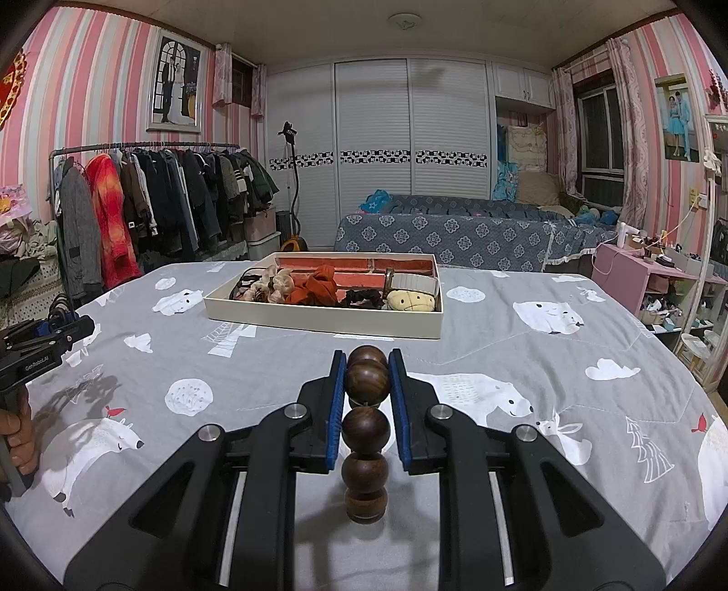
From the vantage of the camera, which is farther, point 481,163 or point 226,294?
point 481,163

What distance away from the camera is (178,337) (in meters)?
0.326

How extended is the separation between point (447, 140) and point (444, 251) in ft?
7.367

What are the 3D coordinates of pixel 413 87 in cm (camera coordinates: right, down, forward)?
(61.9, -248.0, 276.9)

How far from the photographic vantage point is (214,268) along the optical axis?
1.969 feet

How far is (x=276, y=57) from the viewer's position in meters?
2.550

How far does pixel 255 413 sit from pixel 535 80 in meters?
4.219

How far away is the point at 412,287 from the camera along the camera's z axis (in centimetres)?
34.8

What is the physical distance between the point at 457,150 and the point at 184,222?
9.893 feet

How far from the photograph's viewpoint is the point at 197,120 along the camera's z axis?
79.75 inches

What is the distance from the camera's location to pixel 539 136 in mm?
2756

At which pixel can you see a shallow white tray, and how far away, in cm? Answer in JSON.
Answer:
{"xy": [318, 318], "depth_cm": 33.5}

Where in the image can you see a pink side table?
(636,272)

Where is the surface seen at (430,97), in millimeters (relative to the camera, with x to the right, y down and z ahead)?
(822, -2347, 2790)

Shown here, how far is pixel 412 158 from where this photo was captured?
3.147 meters

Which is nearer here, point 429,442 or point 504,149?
point 429,442

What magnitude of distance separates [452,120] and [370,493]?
3.666m

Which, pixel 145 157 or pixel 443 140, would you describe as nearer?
pixel 145 157

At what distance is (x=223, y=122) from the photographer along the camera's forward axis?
8.021 feet
